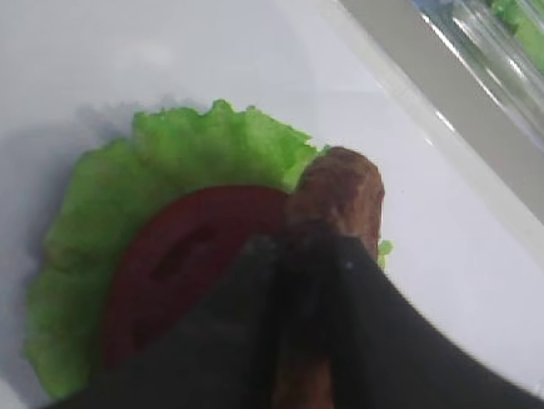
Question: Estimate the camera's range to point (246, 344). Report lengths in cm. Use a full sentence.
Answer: Relative to the camera, point (246, 344) sits at a depth of 8.0 cm.

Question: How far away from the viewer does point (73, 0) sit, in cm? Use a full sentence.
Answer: The range from the camera to point (73, 0) is 19.6 cm.

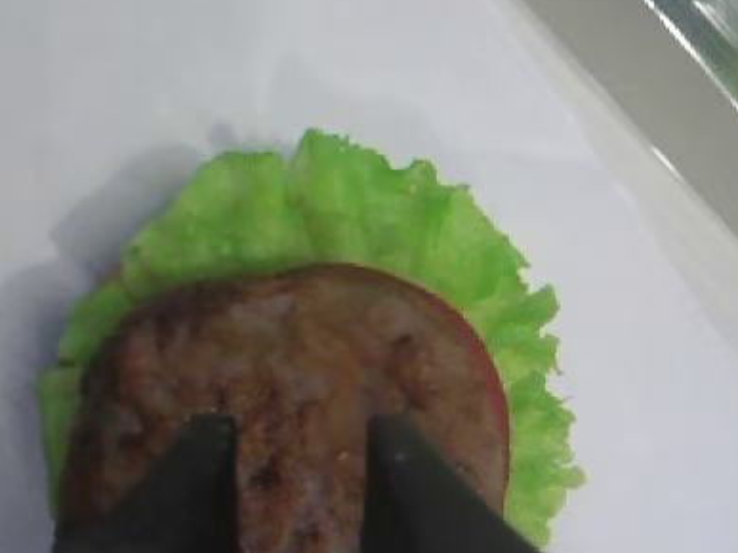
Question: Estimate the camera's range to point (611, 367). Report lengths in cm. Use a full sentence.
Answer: Relative to the camera, point (611, 367) sits at a depth of 24.9 cm.

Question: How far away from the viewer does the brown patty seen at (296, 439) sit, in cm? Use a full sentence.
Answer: The range from the camera to the brown patty seen at (296, 439) is 16.2 cm.

